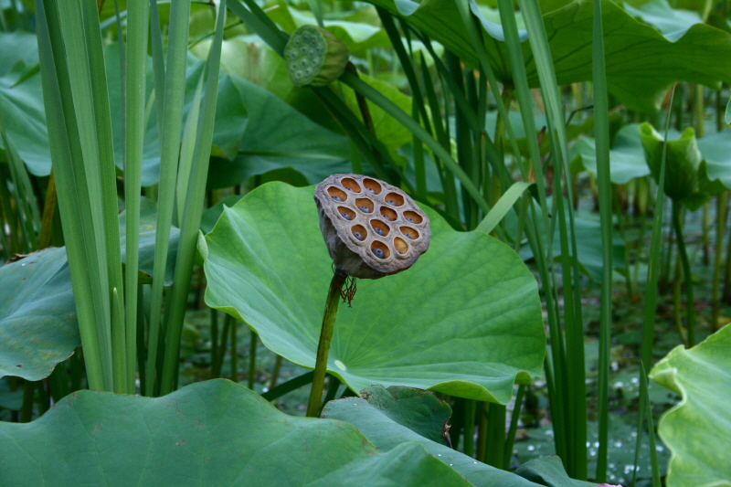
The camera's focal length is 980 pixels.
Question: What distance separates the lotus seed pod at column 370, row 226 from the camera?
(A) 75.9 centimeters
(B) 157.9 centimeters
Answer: A

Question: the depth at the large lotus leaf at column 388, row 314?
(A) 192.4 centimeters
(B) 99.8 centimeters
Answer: B

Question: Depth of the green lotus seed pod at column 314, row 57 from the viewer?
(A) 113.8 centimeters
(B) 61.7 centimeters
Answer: A

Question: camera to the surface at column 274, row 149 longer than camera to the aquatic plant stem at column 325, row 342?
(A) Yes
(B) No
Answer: A

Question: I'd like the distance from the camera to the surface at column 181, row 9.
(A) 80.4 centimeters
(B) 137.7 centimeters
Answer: A

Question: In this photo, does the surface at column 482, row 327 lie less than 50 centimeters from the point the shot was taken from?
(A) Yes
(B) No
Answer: B

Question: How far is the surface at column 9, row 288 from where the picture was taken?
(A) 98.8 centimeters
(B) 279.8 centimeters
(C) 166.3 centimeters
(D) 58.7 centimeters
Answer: A

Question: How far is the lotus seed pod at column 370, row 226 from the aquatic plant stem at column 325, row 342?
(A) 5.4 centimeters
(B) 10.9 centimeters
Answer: B

